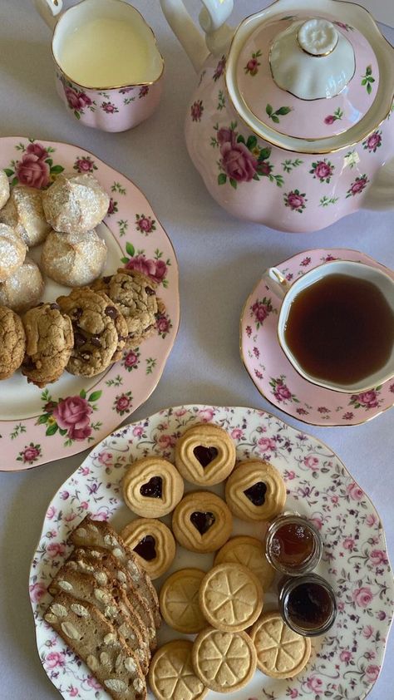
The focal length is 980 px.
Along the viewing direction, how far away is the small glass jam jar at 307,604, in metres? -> Approximately 0.745 meters.
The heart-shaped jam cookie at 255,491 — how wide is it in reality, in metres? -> Approximately 0.048 meters.
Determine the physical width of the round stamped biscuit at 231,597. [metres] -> Approximately 0.053 meters.
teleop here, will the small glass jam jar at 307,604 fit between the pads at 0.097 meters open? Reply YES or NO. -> YES.
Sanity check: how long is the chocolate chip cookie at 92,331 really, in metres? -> Approximately 0.065 meters.
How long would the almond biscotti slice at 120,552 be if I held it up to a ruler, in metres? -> Approximately 0.098 meters.
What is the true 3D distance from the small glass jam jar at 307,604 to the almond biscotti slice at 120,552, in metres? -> Approximately 0.148 meters.
